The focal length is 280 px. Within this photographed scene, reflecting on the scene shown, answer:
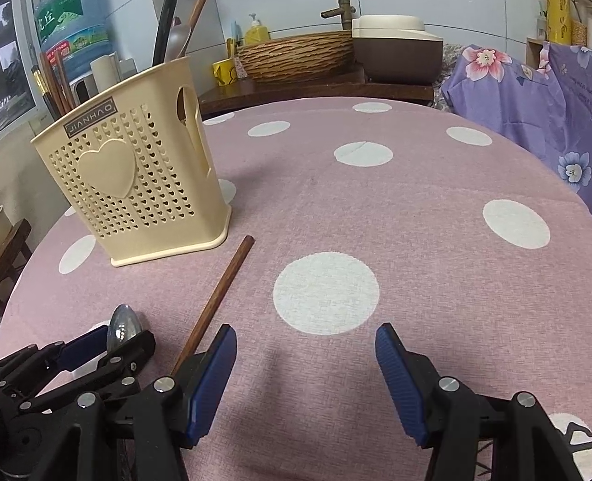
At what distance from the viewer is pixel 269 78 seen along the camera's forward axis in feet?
2.414

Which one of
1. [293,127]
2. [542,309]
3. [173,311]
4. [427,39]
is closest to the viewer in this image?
[542,309]

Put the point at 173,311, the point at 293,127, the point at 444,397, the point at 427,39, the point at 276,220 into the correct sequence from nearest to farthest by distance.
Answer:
the point at 444,397
the point at 173,311
the point at 276,220
the point at 293,127
the point at 427,39

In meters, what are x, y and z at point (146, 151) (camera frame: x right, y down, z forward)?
(-0.105, -0.063, 0.174)

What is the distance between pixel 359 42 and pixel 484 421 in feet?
2.449

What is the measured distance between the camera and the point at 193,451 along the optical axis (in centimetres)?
11.5

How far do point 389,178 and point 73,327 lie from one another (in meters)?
0.345

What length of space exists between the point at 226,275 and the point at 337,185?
14.3cm

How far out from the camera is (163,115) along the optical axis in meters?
0.159

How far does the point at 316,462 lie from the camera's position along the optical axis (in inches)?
4.19

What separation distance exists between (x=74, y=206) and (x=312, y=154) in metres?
0.272

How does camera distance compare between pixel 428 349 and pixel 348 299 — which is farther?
pixel 348 299

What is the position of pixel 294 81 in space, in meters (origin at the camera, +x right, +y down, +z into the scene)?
(-0.007, -0.458, 0.725)

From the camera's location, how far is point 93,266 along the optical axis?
10.13 inches

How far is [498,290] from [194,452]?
215 millimetres

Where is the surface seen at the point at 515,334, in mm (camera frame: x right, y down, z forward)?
(136, 56, 130)

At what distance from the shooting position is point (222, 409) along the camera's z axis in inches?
5.30

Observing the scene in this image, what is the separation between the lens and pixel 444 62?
0.595 m

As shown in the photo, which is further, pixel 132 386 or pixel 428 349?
pixel 428 349

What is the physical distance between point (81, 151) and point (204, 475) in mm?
230

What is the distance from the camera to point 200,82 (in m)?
0.924

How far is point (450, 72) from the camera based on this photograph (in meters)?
0.574

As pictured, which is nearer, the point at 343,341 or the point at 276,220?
the point at 343,341
